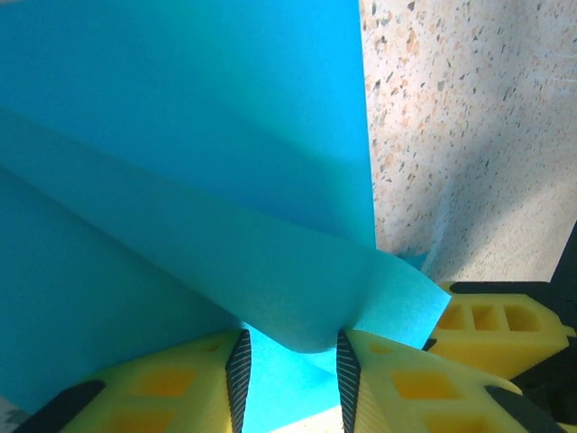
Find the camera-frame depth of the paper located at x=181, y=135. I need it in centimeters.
6.2cm.
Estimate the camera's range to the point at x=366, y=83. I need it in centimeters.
9.2cm.
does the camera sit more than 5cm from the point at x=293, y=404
Yes.
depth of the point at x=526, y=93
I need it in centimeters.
17.3cm.
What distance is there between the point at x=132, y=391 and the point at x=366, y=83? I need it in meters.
0.087m.
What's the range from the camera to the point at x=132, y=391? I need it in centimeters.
6.0cm.
